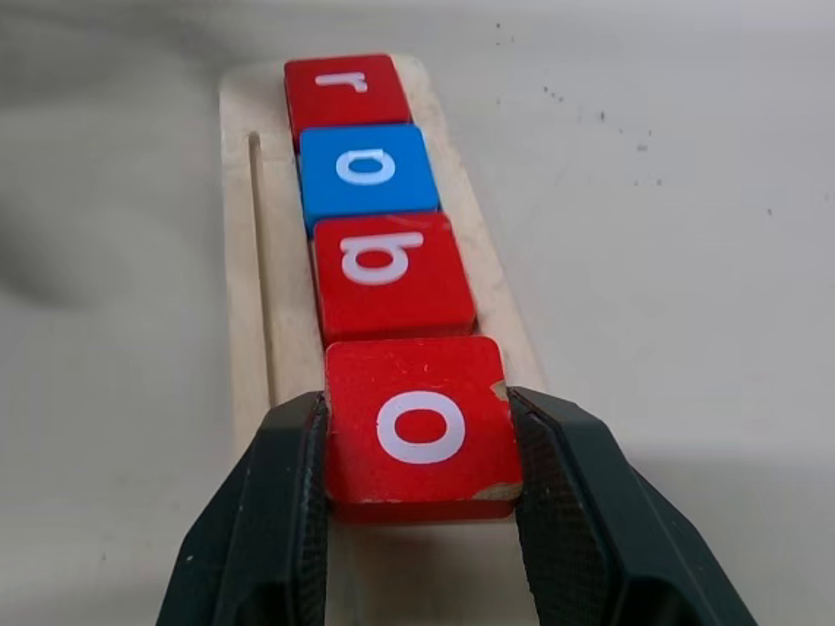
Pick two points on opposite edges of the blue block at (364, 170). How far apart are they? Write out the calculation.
Physical size: about 3.0 cm
Edge pixels: (301, 184), (427, 158)
Size in the image = sqrt((427 - 301)^2 + (184 - 158)^2) = 129 px
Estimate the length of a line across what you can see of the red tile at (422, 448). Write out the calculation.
Physical size: about 3.1 cm
Edge pixels: (418, 340), (425, 521)
Size in the image = sqrt((425 - 418)^2 + (521 - 340)^2) = 181 px
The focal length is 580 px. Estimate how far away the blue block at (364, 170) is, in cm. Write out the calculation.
Distance from the camera = focal length * physical size / size in the image = 580 * 3.0 / 129 = 13.5 cm
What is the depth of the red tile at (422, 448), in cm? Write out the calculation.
Distance from the camera = focal length * physical size / size in the image = 580 * 3.1 / 181 = 9.9 cm
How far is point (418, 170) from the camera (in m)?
0.133
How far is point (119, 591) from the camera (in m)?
0.098
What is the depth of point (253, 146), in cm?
15.2
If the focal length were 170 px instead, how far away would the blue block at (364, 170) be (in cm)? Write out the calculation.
Distance from the camera = focal length * physical size / size in the image = 170 * 3.0 / 129 = 4.0 cm
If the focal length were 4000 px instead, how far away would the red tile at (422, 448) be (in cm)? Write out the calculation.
Distance from the camera = focal length * physical size / size in the image = 4000 * 3.1 / 181 = 68.5 cm
